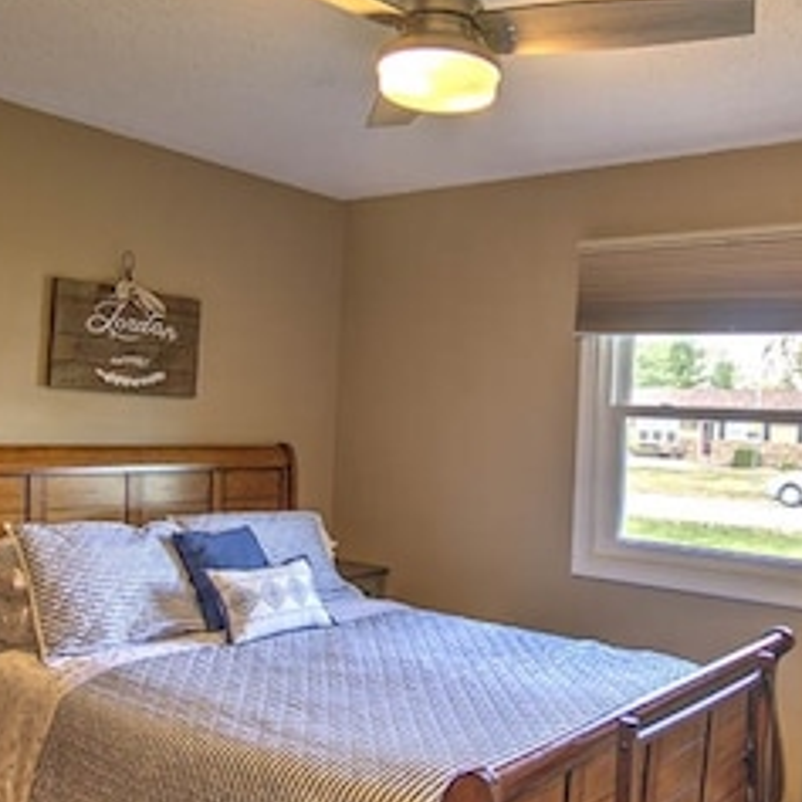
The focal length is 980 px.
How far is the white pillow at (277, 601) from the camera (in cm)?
308.6
